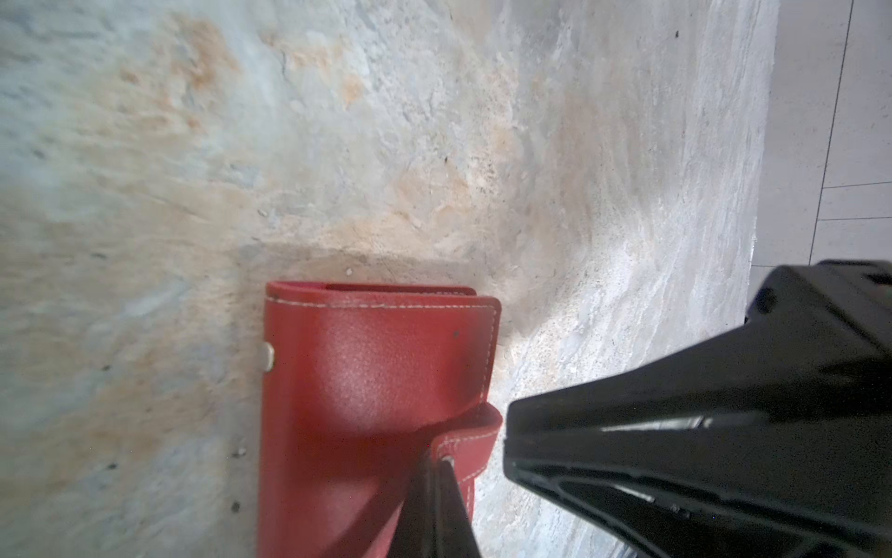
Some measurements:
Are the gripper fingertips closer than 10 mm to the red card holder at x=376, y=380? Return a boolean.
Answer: False
